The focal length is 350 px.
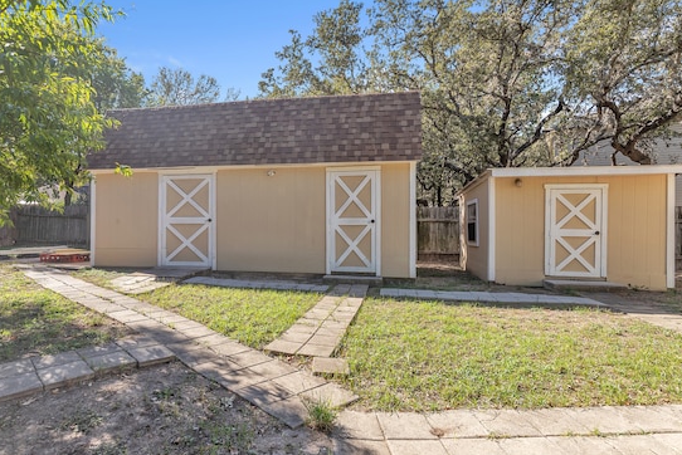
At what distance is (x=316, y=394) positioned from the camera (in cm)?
259

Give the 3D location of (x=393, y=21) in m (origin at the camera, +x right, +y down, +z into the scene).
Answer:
(1.74, -6.99, 12.08)

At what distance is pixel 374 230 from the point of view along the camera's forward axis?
24.4 ft

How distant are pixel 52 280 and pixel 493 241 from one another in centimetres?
862

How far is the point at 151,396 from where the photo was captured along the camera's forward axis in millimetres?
2430

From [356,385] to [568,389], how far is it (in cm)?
161

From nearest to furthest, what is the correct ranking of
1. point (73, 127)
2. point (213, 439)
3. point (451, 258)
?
point (213, 439), point (73, 127), point (451, 258)

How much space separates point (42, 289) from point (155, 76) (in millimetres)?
18744

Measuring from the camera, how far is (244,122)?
26.3 feet

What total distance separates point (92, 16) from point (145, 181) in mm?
5121

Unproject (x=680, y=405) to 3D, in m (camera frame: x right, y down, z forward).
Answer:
(2.38, 1.25, 2.68)

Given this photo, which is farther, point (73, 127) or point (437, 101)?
point (437, 101)

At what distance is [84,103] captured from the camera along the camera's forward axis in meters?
4.37

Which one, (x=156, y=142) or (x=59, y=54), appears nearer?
(x=59, y=54)

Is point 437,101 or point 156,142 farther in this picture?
point 437,101

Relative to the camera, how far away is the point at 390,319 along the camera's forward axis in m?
4.52

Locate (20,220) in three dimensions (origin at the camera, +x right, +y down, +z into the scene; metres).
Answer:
(-13.02, -0.28, 13.55)

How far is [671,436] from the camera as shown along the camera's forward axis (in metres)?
2.27

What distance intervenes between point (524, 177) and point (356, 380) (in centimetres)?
620

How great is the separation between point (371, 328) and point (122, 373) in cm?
251

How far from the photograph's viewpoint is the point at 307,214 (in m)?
7.64

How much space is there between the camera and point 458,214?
1141 centimetres

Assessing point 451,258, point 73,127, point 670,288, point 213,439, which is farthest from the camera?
point 451,258
